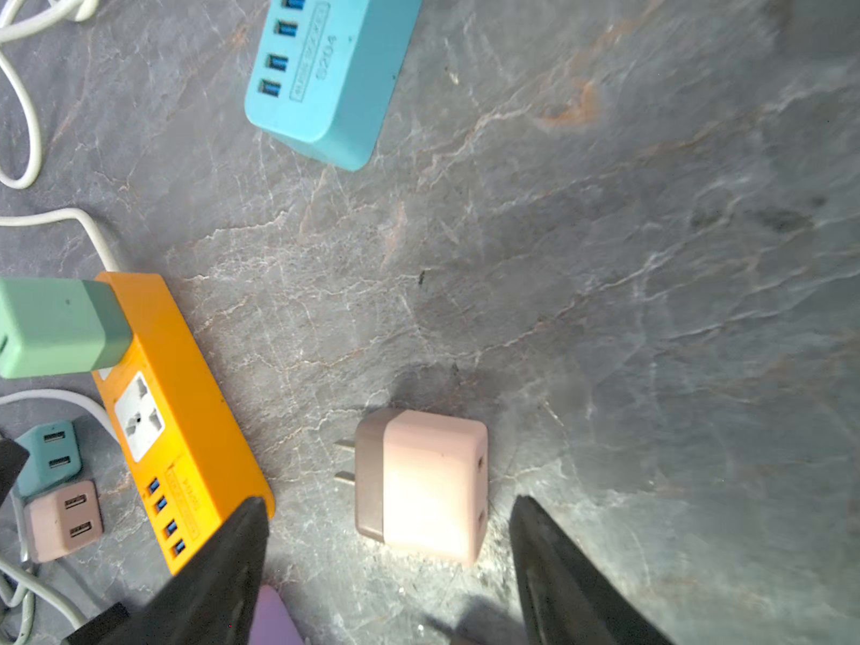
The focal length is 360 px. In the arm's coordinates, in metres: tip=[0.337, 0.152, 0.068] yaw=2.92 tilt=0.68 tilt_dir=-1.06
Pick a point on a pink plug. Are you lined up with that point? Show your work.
Pink plug: at (424, 485)
Spot straight below the gripper: (426, 473)
Gap right in the image ≈ -0.001 m
Gap up in the image ≈ -0.003 m
Image right, in the arm's axes = (cos(yaw), sin(yaw)) = (cos(2.92), sin(2.92)) = (-0.976, 0.220)
Image up, in the arm's axes = (-sin(yaw), cos(yaw)) = (-0.220, -0.976)
Move = gap right × image right + gap up × image up = -0.001 × (-0.976, 0.220) + (-0.003) × (-0.220, -0.976) = (0.002, 0.003) m
Goal = tip + move = (0.337, 0.152) + (0.002, 0.003) = (0.339, 0.155) m
Distance to move = √(0.002² + 0.003²) = 0.004 m
Lined up (within 0.02 m)? 0.004 < 0.02, so yes
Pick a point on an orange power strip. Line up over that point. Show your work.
Orange power strip: at (201, 402)
Spot straight below the gripper: (426, 473)
Gap right in the image ≈ -0.132 m
Gap up in the image ≈ 0.008 m
Image right, in the arm's axes = (cos(yaw), sin(yaw)) = (cos(2.92), sin(2.92)) = (-0.976, 0.220)
Image up, in the arm's axes = (-sin(yaw), cos(yaw)) = (-0.220, -0.976)
Move = gap right × image right + gap up × image up = -0.132 × (-0.976, 0.220) + 0.008 × (-0.220, -0.976) = (0.127, -0.037) m
Goal = tip + move = (0.337, 0.152) + (0.127, -0.037) = (0.464, 0.115) m
Distance to move = √(0.127² + (-0.037)²) = 0.132 m
Lined up before the move (within 0.02 m)? 0.132 ≥ 0.02, so no
